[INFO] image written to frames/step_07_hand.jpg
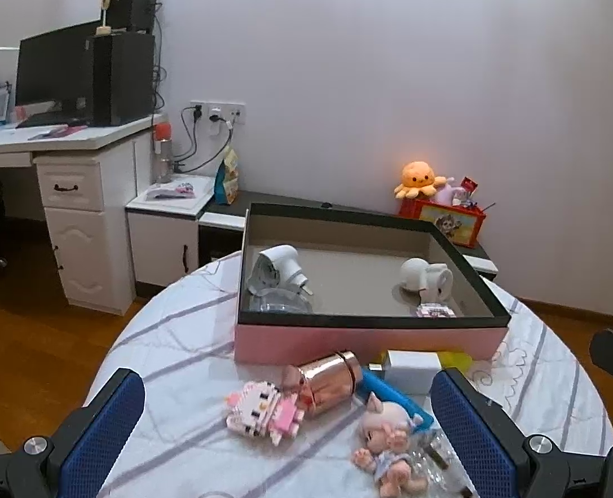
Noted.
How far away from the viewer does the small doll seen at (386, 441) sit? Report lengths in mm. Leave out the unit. 212
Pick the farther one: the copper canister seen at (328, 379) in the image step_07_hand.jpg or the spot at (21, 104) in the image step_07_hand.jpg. spot at (21, 104) in the image step_07_hand.jpg
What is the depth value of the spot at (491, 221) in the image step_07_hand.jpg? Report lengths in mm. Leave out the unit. 1534
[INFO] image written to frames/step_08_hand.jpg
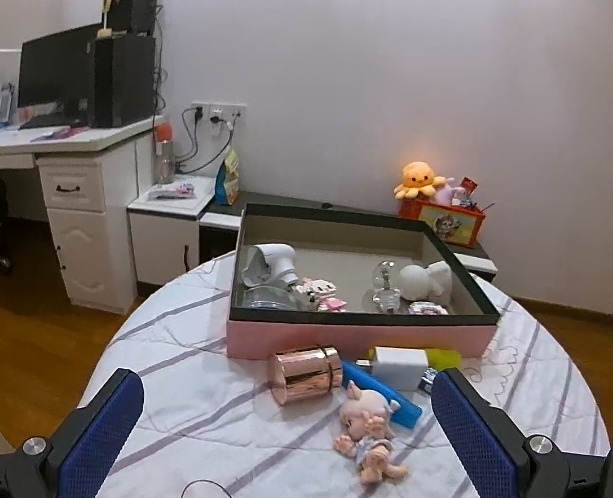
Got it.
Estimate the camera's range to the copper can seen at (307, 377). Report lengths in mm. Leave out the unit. 260
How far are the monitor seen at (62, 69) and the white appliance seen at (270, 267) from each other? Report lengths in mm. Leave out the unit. 1535
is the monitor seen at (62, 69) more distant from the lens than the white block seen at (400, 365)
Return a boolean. true
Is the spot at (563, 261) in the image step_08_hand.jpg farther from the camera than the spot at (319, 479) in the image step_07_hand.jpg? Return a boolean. true
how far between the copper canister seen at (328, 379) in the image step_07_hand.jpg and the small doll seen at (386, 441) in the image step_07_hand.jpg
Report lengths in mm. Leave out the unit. 65
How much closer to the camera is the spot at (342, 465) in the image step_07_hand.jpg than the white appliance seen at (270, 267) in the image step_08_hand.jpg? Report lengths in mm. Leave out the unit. 156
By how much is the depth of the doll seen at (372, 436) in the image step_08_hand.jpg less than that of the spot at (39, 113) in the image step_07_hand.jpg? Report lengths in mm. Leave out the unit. 1046
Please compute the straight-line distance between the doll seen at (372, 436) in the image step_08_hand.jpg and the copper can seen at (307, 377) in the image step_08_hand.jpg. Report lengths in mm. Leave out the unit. 70
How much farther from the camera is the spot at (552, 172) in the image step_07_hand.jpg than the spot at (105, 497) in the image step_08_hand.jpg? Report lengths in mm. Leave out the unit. 1224
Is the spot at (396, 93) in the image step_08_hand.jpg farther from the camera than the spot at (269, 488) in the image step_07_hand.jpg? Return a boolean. true
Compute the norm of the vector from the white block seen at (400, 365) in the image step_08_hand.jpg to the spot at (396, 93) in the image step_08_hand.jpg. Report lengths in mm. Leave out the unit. 1308
